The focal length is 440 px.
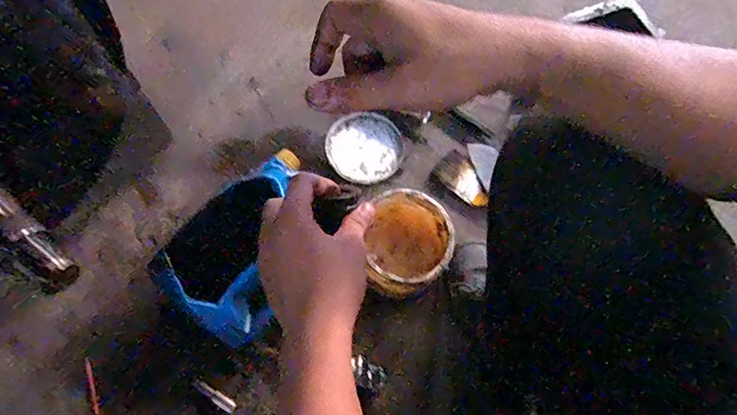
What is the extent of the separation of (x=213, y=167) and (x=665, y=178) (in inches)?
28.99

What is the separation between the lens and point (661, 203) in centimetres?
34.2

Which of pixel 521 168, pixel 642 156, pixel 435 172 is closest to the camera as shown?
pixel 642 156

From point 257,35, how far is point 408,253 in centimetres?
61.7

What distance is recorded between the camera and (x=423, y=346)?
725 mm

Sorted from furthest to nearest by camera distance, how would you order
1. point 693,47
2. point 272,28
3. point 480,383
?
point 272,28
point 480,383
point 693,47

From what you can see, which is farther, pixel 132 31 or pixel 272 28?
pixel 272 28

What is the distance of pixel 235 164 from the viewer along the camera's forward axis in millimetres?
842

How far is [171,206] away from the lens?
82.3 centimetres

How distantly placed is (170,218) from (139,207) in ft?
0.184

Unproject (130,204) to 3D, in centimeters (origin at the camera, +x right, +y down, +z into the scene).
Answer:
(-43.2, -0.5, 79.1)

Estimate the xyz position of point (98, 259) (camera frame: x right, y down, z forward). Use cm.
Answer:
(-46.4, 8.9, 75.2)

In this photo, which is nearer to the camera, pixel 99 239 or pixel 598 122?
pixel 598 122

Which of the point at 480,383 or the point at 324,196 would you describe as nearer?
the point at 324,196

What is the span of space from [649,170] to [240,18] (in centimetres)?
91.9

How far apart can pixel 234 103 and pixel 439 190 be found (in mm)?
460

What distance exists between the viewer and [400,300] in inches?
29.43

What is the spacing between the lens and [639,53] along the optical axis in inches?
10.91

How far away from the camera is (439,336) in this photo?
727mm

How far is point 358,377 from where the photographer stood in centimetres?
70.2

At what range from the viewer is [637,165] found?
0.339 m

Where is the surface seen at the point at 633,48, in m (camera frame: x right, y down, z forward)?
(0.168, -0.101, 0.277)

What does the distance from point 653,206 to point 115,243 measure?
2.622 feet
